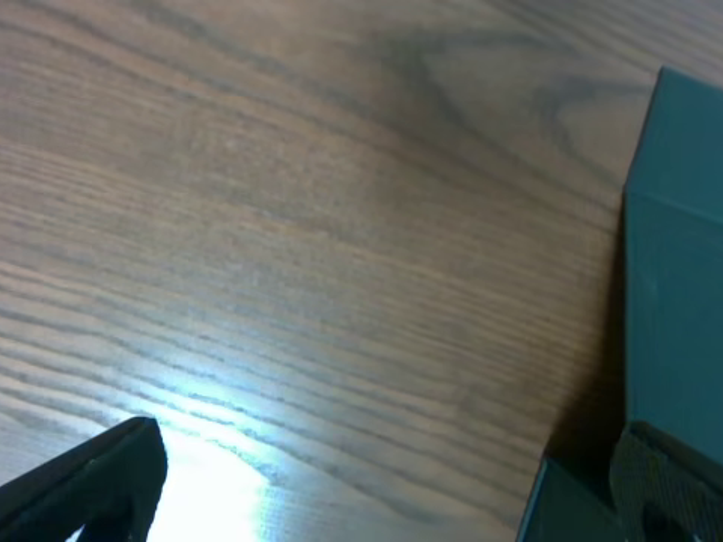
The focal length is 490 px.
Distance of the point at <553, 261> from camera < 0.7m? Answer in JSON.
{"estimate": true}

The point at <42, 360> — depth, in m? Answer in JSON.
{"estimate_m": 0.266}

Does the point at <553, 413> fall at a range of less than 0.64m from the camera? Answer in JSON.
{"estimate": true}

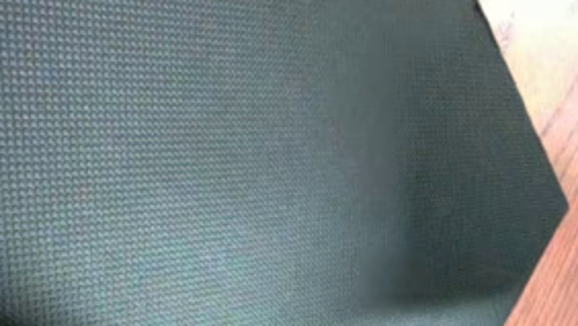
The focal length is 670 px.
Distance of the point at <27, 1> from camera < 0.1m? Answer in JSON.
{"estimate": true}

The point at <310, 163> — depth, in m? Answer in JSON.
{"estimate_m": 0.109}

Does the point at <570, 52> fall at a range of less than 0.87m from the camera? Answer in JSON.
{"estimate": true}

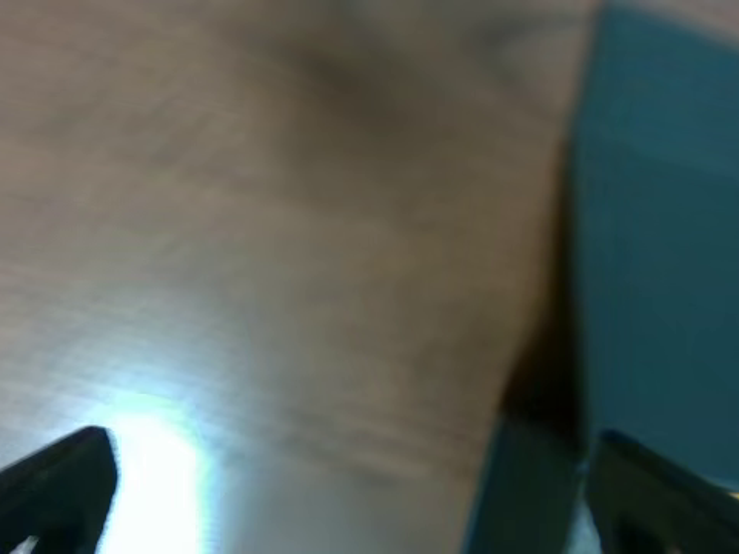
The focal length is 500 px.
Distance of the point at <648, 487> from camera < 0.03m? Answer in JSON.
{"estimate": false}

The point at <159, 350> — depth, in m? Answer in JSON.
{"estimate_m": 0.252}

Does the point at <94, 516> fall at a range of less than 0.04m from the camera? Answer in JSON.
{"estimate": false}

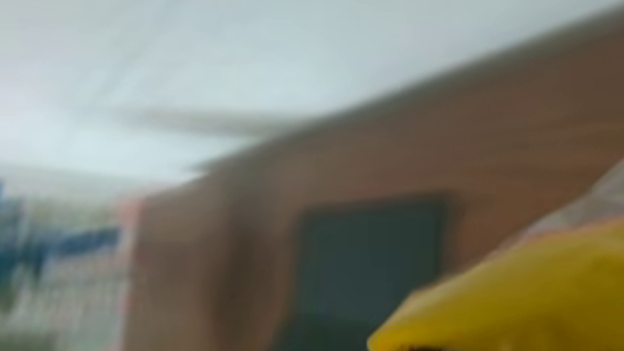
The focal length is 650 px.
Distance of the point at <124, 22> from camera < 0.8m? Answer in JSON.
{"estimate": true}

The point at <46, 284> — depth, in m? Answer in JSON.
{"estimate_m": 1.259}

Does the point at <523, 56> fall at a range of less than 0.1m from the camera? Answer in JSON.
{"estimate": false}

